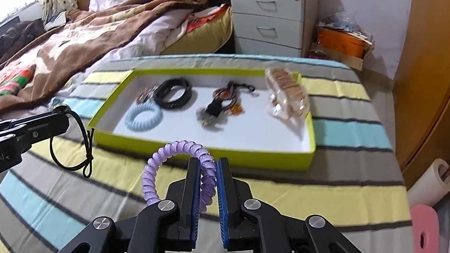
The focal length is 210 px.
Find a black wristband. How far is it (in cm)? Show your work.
Pixel: (163, 90)
Endpoints: (153, 96), (192, 91)
Size in the image = √((192 − 153)² + (96 − 91)²) = 39 px
Physical size ≈ 5.9 cm
Distance from the camera = focal length × physical size ÷ size in the image = 210 × 5.9 ÷ 39 = 31.8 cm
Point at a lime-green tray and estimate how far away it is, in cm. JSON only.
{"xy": [254, 139], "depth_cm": 24.4}
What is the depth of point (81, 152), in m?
0.258
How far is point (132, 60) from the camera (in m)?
0.464
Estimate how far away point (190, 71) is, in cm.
33.0
